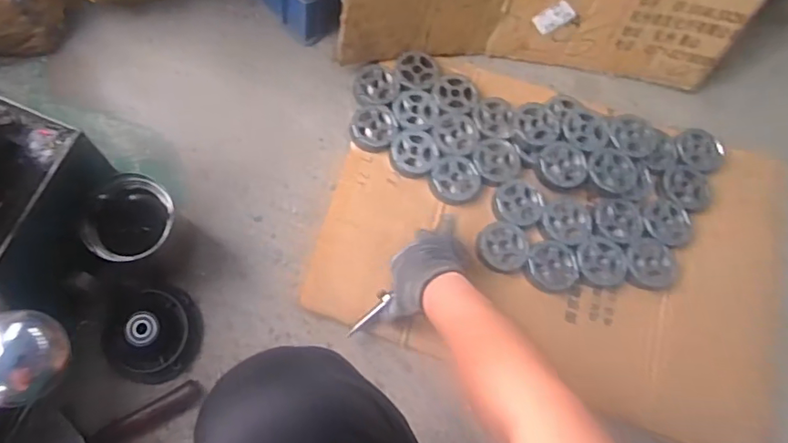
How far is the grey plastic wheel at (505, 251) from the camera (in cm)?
85.5
